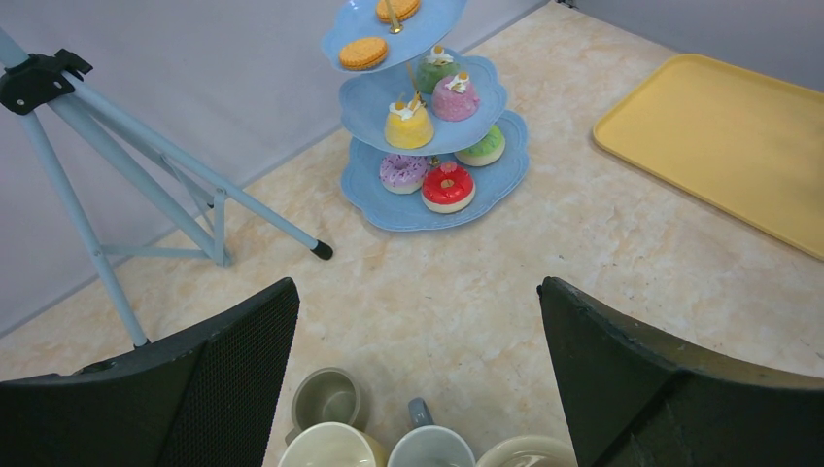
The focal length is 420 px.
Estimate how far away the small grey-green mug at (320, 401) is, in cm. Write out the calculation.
Actual size ≈ 6.5 cm
Edges: (290, 410), (357, 391)
Size in pixels = √((357 − 290)² + (410 − 391)²) = 70 px
Depth = focal length × actual size / size in pixels = 420 × 6.5 / 70 = 39.0 cm
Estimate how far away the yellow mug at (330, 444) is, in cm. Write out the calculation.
Actual size ≈ 6.8 cm
Edges: (290, 444), (378, 444)
Size in pixels = 378 − 290 = 88 px
Depth = focal length × actual size / size in pixels = 420 × 6.8 / 88 = 32.5 cm
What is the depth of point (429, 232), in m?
0.53
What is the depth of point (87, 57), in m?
0.48
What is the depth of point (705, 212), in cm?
46.8
